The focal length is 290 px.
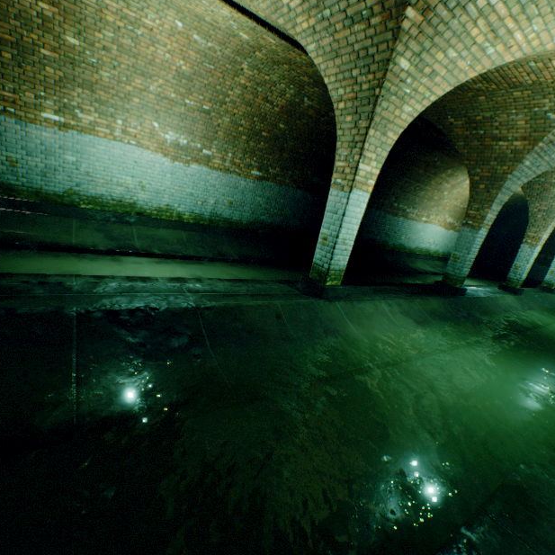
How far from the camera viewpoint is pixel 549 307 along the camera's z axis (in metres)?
11.6

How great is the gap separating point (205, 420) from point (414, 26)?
479 cm

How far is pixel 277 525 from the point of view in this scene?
1.83 metres

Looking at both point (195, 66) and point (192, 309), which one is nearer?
point (192, 309)

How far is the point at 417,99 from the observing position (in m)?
4.24

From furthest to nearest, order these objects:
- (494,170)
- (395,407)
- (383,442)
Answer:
1. (494,170)
2. (395,407)
3. (383,442)

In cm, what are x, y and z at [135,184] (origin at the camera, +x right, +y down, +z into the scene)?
(-362, -235, 730)

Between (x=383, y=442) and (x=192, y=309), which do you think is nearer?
(x=383, y=442)

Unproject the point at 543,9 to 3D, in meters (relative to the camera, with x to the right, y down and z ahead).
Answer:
(3.09, -3.11, 3.43)

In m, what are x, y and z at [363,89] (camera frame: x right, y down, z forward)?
(1.21, -2.63, 4.09)

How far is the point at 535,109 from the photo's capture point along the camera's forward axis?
18.7 ft

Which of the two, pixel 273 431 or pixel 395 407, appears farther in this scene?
pixel 395 407

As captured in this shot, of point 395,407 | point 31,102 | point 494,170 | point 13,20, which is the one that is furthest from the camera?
point 494,170

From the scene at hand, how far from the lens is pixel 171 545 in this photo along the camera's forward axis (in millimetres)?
1605

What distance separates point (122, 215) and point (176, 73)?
3532 millimetres

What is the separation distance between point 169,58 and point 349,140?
4.63 metres

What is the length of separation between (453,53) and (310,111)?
4986 mm

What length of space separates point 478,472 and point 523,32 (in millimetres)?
5143

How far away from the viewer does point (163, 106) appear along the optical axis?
6914 mm

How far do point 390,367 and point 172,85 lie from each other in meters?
7.48

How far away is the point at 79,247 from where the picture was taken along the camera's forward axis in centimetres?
586

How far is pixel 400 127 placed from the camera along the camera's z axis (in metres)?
4.47

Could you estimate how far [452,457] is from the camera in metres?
2.77
